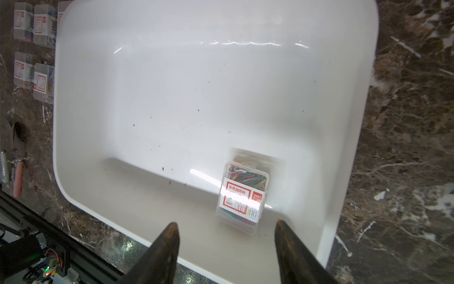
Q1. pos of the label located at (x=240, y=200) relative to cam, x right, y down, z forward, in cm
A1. (1.6, 6.2, 17.9)

